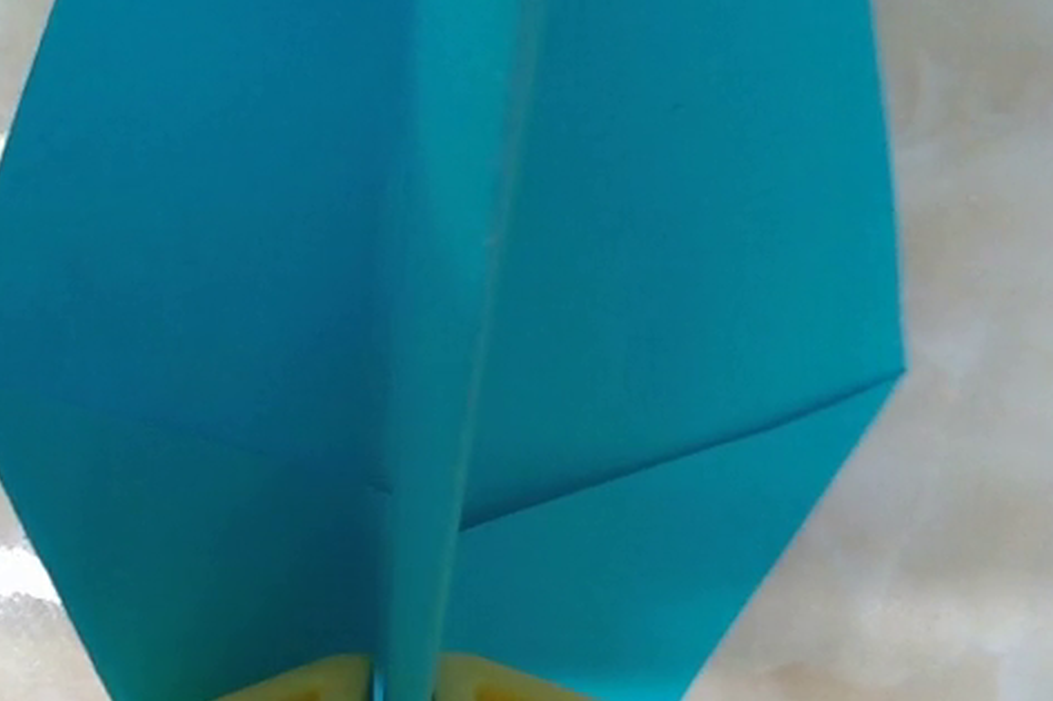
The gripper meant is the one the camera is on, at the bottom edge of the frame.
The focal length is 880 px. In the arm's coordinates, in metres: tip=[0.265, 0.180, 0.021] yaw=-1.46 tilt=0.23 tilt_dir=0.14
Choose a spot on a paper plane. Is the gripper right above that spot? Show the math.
Paper plane: pixel (194, 265)
Where the gripper would land: (403, 694)
Gap right in the picture ≈ -0.023 m
Gap up in the picture ≈ 0.044 m
Picture right, in the arm's axes = (cos(yaw), sin(yaw)) = (cos(-1.46), sin(-1.46)) = (0.111, -0.994)
Picture up, in the arm's axes = (-sin(yaw), cos(yaw)) = (0.994, 0.111)
Move = gap right × picture right + gap up × picture up = -0.023 × (0.111, -0.994) + 0.044 × (0.994, 0.111) = (0.041, 0.028) m
New position = tip + move = (0.265, 0.180) + (0.041, 0.028) = (0.306, 0.208) m
Distance to move = √(0.041² + 0.028²) = 0.050 m
Lined up (within 0.02 m)? 0.050 ≥ 0.02, so no
